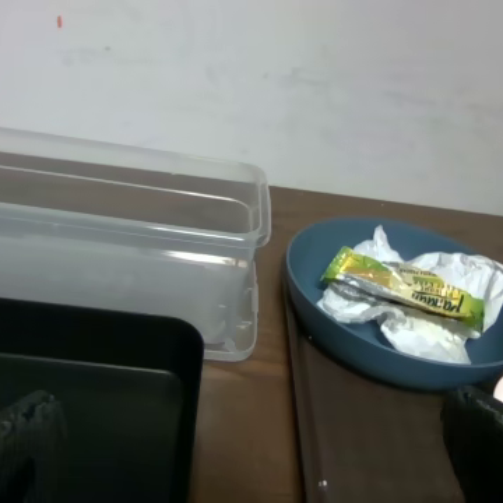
Hit the yellow-green snack wrapper sideways toward the nearest side edge of the frame. Which way is that, left or right? right
After a vertical cut through the gripper's center, which piece, right or left, should I keep to get rid of the white tissue? left
